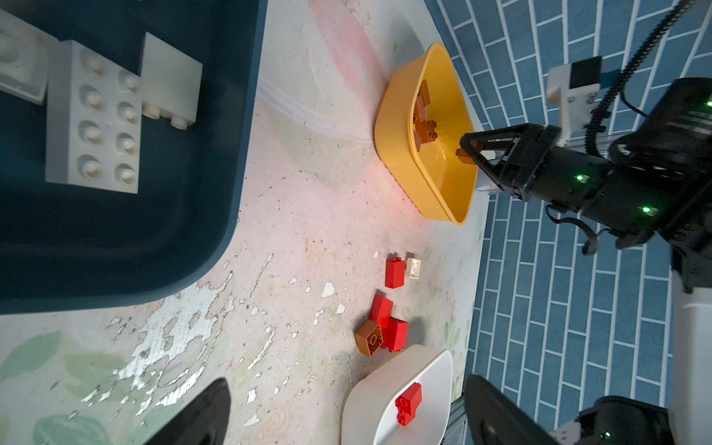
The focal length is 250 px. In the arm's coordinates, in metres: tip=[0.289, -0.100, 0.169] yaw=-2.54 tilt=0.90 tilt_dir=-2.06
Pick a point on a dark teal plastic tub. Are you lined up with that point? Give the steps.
Dark teal plastic tub: at (95, 247)
Spot straight below the gripper: (201, 292)
Offset right in the image: about -0.058 m
Offset up in the image: about 0.040 m
Image right, in the arm's axes = (cos(yaw), sin(yaw)) = (cos(-2.54), sin(-2.54)) = (-0.824, -0.566)
Image up, in the arm's axes = (-sin(yaw), cos(yaw)) = (0.566, -0.824)
Move = offset right * image right + offset up * image up = -0.058 * (-0.824, -0.566) + 0.040 * (0.566, -0.824) = (0.070, 0.000) m
Target = tip + move = (0.289, -0.100) + (0.070, 0.000) = (0.359, -0.100) m
Length of the move = sqrt(0.070^2 + 0.000^2) = 0.070 m
Lined up (within 0.02 m)? 0.070 >= 0.02, so no
